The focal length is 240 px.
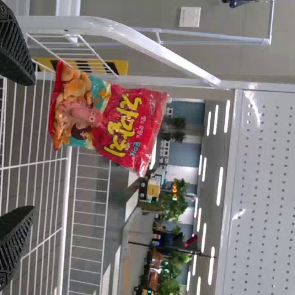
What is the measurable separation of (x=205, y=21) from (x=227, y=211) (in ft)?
4.335

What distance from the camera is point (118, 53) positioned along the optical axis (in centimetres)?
154.8

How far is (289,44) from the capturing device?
140.8 centimetres

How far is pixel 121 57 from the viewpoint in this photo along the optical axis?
5.089 feet

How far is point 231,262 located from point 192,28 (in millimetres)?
1362

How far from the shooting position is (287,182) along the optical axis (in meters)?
0.486

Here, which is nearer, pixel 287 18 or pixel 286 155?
pixel 286 155

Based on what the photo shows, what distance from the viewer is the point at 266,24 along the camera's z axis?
1.415m

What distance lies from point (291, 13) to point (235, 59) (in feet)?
1.265

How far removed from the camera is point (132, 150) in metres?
0.467

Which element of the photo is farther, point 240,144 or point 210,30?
point 210,30

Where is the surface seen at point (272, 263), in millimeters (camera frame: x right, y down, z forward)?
(246, 230, 494)

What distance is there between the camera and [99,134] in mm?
443

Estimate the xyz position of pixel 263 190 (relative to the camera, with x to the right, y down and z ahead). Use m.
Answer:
(0.227, 0.084, 0.490)

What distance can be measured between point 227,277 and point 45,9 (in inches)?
71.15

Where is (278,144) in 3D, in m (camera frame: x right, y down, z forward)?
(0.253, -0.006, 0.485)

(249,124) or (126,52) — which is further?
(126,52)

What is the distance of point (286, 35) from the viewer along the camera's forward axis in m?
1.409

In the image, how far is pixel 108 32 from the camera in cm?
27.1

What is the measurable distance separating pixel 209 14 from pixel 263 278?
143.4 cm

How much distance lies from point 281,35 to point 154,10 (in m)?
0.754
